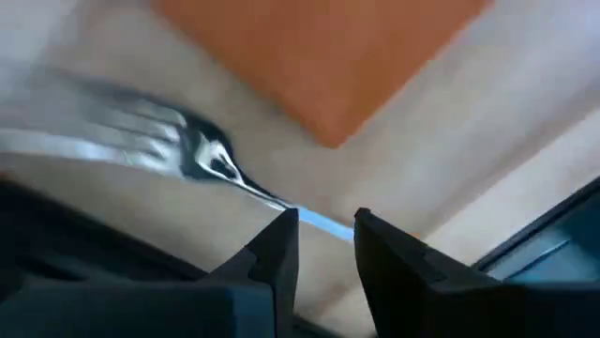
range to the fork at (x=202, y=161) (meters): 0.118
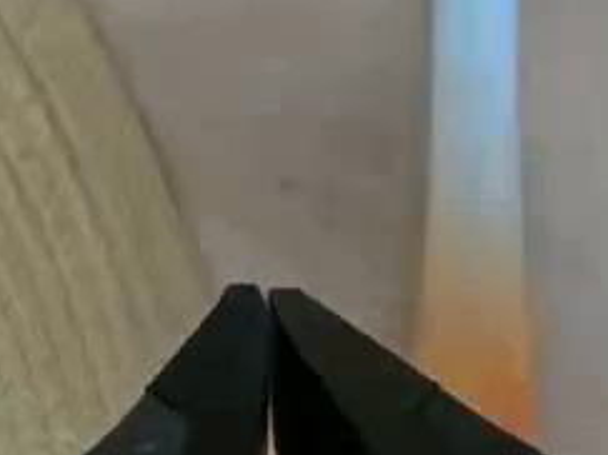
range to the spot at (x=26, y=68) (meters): 0.114
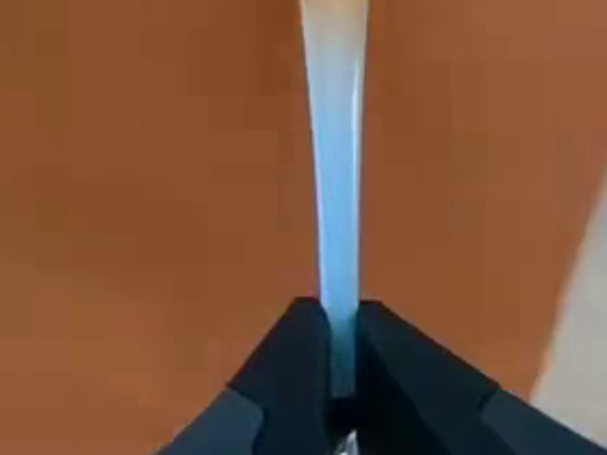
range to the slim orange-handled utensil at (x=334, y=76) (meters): 0.106
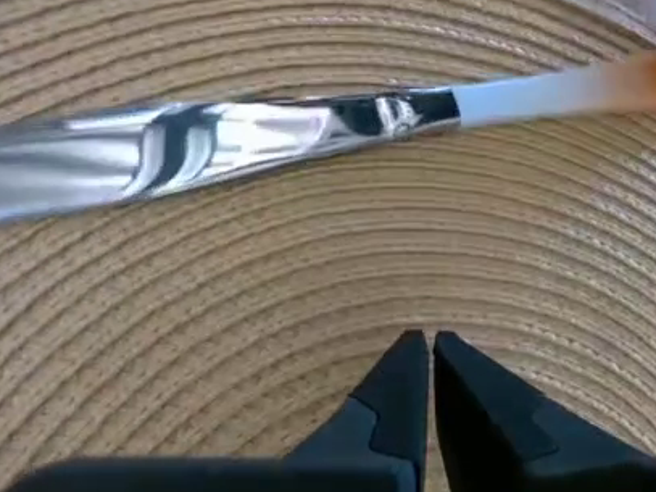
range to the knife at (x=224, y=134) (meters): 0.121
